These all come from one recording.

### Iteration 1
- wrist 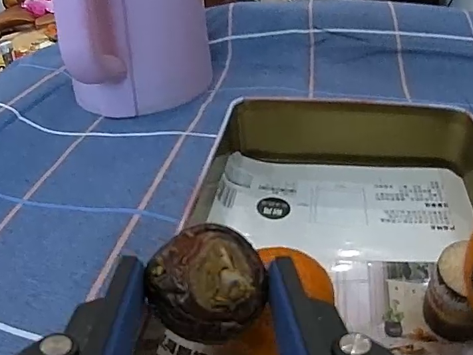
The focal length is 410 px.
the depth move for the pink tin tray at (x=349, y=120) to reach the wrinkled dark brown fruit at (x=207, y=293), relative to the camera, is closer

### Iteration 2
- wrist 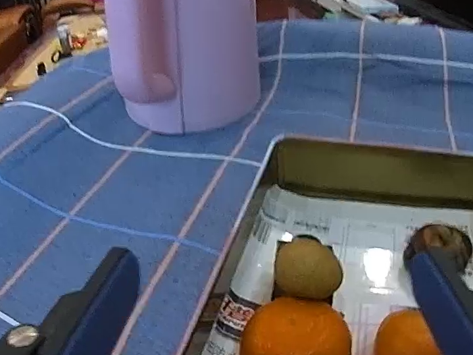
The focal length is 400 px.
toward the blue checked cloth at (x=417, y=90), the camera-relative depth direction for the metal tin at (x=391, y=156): farther
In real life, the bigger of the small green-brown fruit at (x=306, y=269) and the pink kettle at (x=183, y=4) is the pink kettle.
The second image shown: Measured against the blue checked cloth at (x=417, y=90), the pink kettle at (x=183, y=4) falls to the left in the image.
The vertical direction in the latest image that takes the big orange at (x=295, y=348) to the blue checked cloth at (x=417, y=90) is up.
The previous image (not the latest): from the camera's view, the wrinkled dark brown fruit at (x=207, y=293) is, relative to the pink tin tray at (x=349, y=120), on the left.
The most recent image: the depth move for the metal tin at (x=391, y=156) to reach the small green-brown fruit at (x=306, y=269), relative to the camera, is closer
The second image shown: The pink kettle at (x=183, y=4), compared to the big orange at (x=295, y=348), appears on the left side in the image.
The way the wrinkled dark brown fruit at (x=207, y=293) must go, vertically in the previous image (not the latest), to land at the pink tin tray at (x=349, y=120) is up.
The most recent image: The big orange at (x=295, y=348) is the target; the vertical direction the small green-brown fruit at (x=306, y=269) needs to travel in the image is down.
